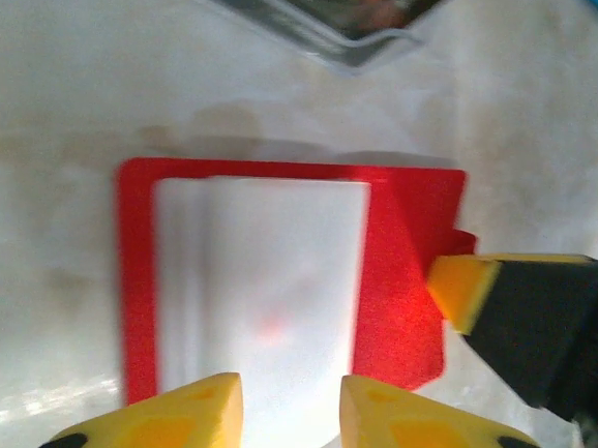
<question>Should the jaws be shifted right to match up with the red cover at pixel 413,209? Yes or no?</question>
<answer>Yes</answer>
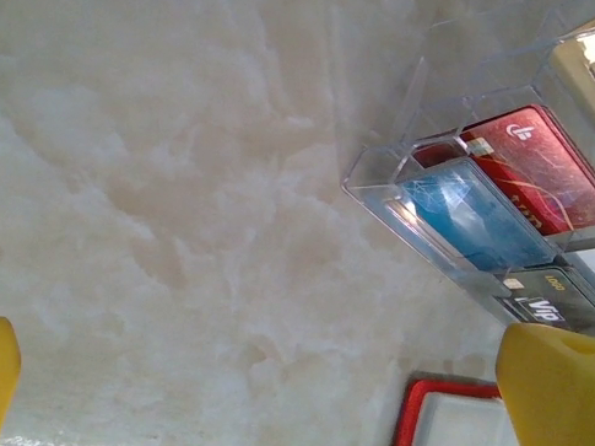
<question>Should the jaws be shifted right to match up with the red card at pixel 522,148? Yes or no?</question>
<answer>Yes</answer>
